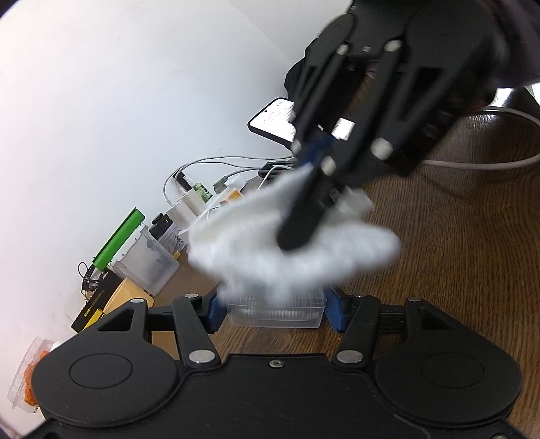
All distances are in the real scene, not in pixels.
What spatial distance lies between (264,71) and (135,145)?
24.83 inches

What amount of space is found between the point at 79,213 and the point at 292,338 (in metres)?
0.66

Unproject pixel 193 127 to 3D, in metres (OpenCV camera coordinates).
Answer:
(-0.260, -0.307, 0.740)

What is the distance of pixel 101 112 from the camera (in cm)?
55.2

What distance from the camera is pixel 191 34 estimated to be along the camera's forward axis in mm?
718

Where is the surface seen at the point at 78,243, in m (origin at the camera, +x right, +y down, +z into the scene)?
(-0.525, 0.058, 0.517)

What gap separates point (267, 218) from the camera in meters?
0.12

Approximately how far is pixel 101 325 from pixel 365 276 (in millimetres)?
150

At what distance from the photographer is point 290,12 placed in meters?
0.80

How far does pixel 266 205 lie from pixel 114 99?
750mm

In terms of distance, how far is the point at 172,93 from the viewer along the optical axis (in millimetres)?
692

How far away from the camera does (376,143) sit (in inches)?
3.36

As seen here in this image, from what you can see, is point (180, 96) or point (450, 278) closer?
point (450, 278)

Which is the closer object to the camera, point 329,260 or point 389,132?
point 389,132

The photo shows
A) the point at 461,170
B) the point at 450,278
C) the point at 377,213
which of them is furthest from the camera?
the point at 377,213

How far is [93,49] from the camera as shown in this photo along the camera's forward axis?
501mm

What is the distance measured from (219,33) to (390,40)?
1025 mm

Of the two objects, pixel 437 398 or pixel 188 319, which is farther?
pixel 188 319

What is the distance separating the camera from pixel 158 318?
3.51 inches

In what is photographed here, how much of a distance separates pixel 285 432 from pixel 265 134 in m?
0.31

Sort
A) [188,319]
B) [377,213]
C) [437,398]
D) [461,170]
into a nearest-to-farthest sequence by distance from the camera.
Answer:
1. [437,398]
2. [188,319]
3. [461,170]
4. [377,213]

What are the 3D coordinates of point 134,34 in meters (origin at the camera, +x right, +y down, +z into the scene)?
(-0.485, -0.651, 0.584)

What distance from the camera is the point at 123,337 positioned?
0.203 feet
